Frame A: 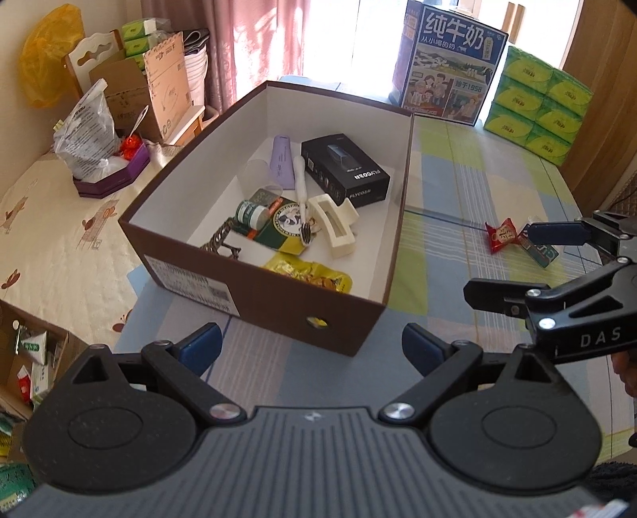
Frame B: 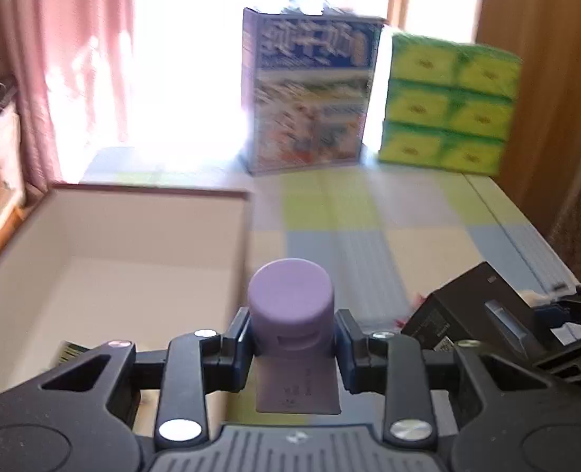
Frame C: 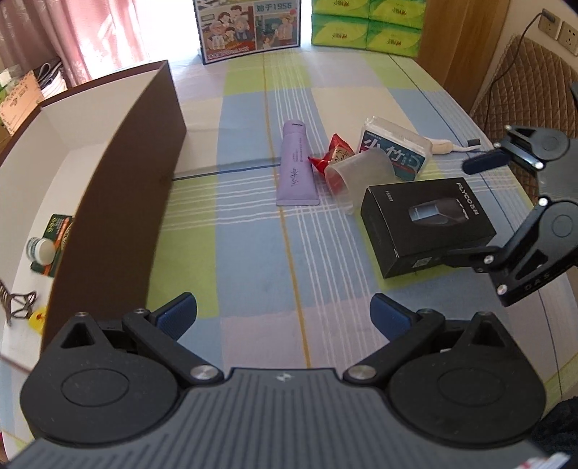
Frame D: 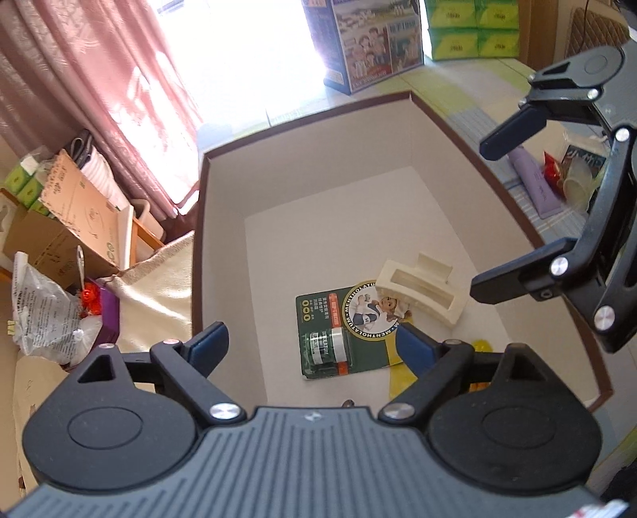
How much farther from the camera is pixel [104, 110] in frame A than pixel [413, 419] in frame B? 71.0cm
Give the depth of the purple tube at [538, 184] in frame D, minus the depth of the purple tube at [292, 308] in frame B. 18.1cm
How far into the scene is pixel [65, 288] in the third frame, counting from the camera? 11.9cm
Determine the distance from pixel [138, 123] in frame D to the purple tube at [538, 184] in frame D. 155.6cm
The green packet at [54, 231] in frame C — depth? 26.4cm
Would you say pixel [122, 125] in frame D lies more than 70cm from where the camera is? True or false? True
